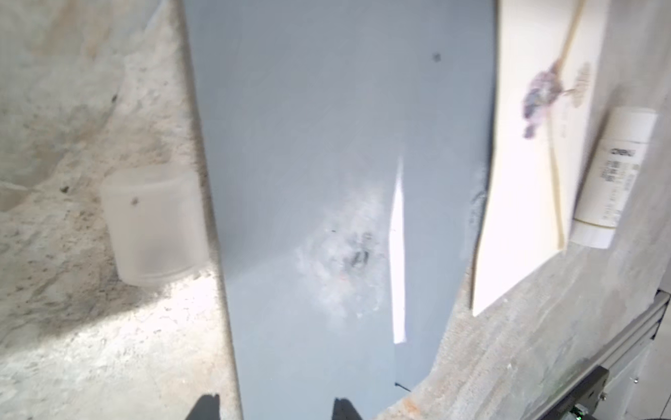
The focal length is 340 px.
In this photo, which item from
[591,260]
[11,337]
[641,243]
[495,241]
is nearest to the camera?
[11,337]

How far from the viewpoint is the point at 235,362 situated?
0.437ft

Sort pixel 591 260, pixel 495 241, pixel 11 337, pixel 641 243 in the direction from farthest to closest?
pixel 641 243
pixel 591 260
pixel 495 241
pixel 11 337

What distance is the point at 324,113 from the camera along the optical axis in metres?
0.128

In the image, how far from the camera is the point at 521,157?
0.728 feet

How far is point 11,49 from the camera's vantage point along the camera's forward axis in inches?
2.67

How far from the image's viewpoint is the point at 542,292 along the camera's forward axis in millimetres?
317

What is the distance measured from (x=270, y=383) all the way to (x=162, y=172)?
101mm

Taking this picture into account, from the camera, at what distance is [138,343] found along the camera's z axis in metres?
0.106

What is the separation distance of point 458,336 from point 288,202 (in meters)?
0.176

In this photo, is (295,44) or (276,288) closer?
(295,44)

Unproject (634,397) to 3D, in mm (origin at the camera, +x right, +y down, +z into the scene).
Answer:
(508, 306, 689)

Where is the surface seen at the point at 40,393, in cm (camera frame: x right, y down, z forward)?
(-9.1, 5.4, 9.0)

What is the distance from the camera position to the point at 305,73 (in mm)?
119

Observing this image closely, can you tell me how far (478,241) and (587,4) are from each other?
134 millimetres

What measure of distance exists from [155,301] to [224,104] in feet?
0.214

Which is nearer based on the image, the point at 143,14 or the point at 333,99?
the point at 143,14

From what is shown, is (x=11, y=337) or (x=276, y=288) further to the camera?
(x=276, y=288)

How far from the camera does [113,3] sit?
0.258 feet

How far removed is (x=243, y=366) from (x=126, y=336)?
0.166ft

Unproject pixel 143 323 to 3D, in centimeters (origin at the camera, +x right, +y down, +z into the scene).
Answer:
(-6.5, 3.6, 10.5)

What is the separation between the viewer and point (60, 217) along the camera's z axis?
0.082 meters

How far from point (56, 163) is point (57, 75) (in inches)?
0.83
